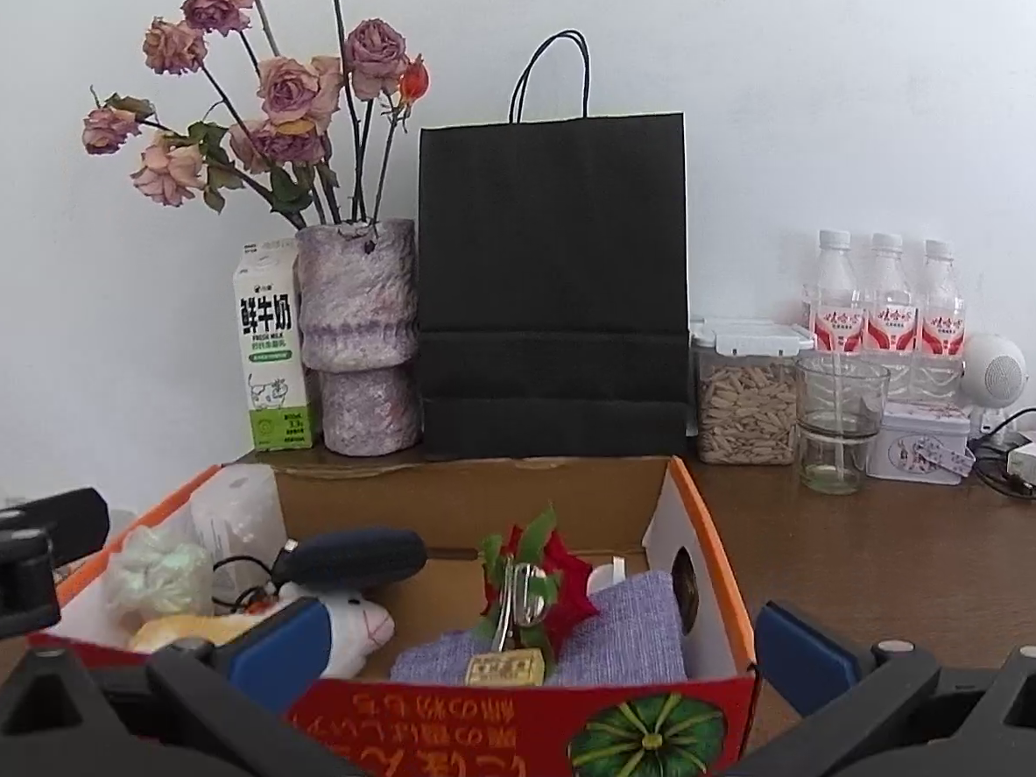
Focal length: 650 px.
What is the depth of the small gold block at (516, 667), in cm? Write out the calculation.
Physical size ≈ 3.2 cm
Endpoints: (466, 669), (544, 667)
Size in the image = √((544 − 466)² + (669 − 667)²) = 78 px
Depth = focal length × physical size ÷ size in the image = 650 × 3.2 ÷ 78 = 26.7 cm
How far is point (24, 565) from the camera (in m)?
0.094
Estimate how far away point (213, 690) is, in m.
0.071
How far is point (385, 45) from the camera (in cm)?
47.3
